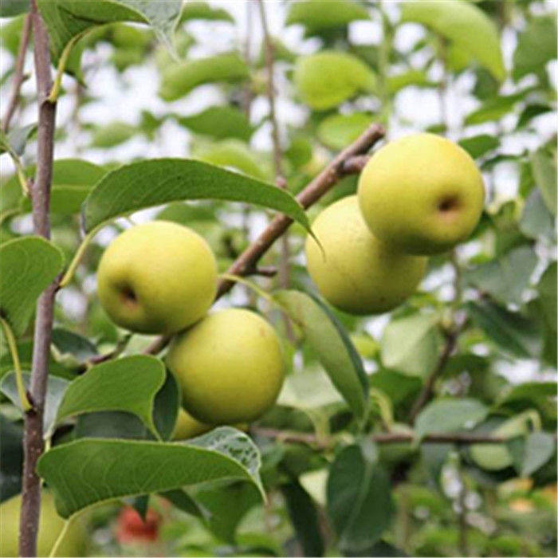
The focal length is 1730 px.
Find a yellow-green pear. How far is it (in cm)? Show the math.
Pixel: (422, 194)
Endpoints: (358, 186), (482, 202)
Size in the image = sqrt((482 - 358)^2 + (202 - 186)^2) = 125 px
Real size ≈ 7.4 cm
Distance = focal length * real size / size in the image = 1730 * 7.4 / 125 = 102.4 cm
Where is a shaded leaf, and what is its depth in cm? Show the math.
Pixel: (143, 466)
Endpoints: (44, 477), (257, 453)
Size in the image = sqrt((257 - 44)^2 + (477 - 453)^2) = 214 px
Real size ≈ 10.8 cm
Distance = focal length * real size / size in the image = 1730 * 10.8 / 214 = 87.3 cm
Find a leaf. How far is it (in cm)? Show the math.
Pixel: (176, 189)
Endpoints: (90, 192), (289, 194)
Size in the image = sqrt((289 - 90)^2 + (194 - 192)^2) = 199 px
Real size ≈ 10.8 cm
Distance = focal length * real size / size in the image = 1730 * 10.8 / 199 = 93.9 cm
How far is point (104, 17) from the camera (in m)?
0.908
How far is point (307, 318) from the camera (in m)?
1.110
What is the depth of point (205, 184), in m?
0.937
